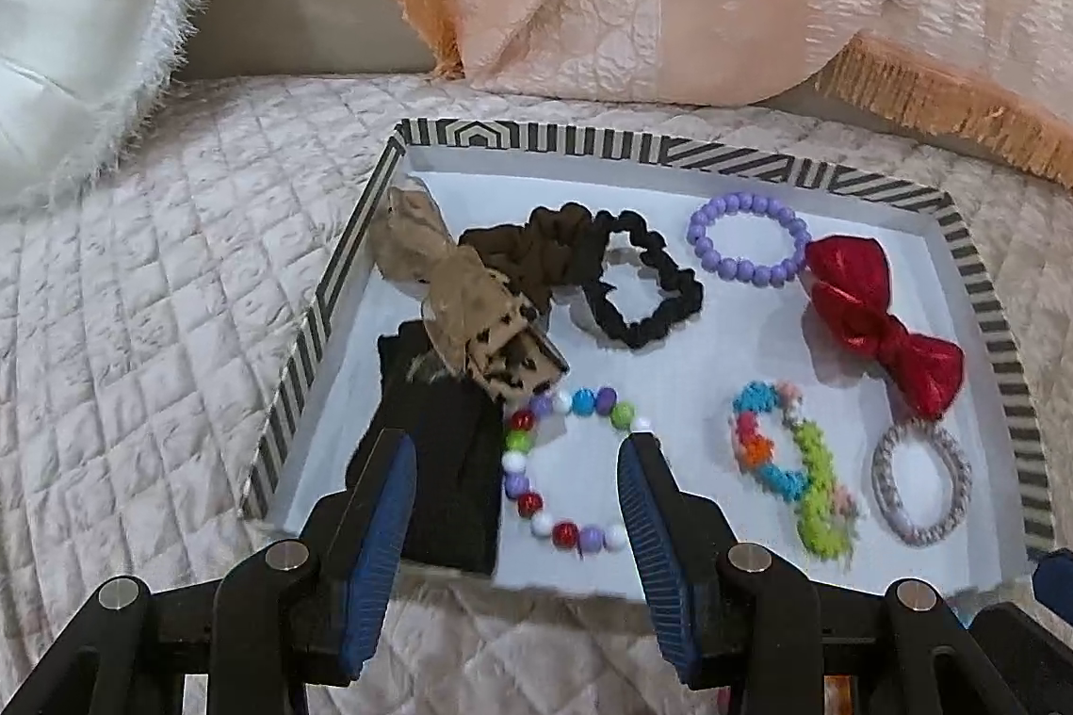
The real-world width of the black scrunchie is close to 0.062 meters.
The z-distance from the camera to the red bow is 0.244 meters.
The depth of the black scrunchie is 0.262 meters.
